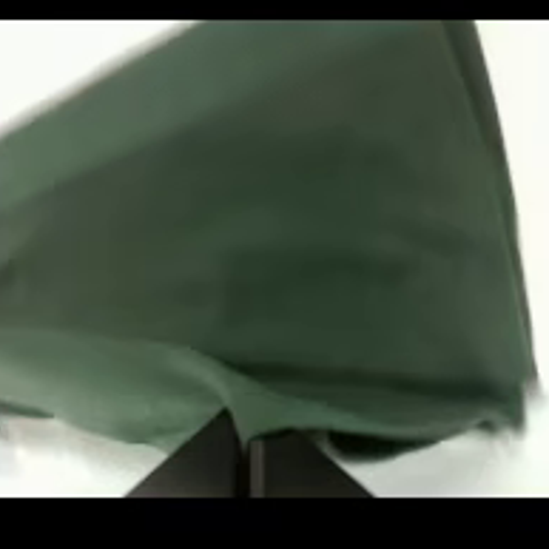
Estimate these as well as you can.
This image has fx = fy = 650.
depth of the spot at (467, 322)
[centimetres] 25.4 cm
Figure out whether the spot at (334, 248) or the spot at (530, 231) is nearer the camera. the spot at (530, 231)
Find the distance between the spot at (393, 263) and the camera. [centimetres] 26.4 cm
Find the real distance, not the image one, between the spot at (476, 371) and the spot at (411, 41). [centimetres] 12.6 cm
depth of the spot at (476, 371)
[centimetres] 25.3 cm
